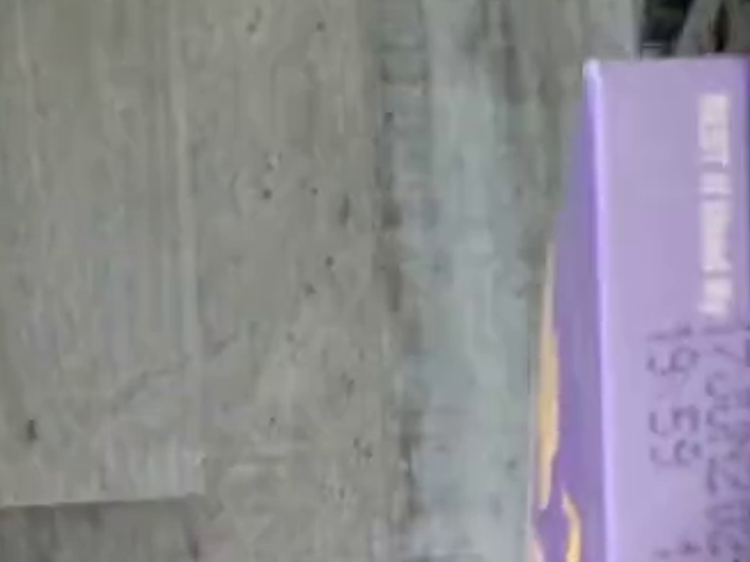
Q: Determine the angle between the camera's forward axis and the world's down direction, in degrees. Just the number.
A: 8
